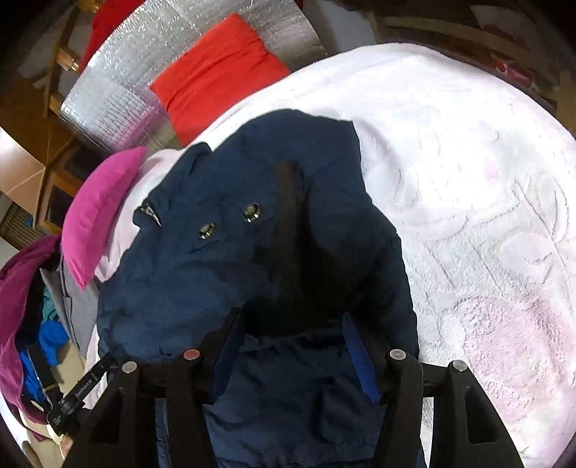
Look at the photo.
### How far off is the spot at (133, 235) from whoever took this picture?
45.5 cm

### how far apart the spot at (159, 248) and the spot at (211, 132)
37.1 cm

### How far is the spot at (166, 296) away from the spot at (206, 157)?
20.4 cm

### What depth does the camera see the spot at (159, 248) at?
18.3 cm

### Quick one: the spot at (206, 157) or the spot at (392, 114), which is farther out from the camera?
the spot at (206, 157)

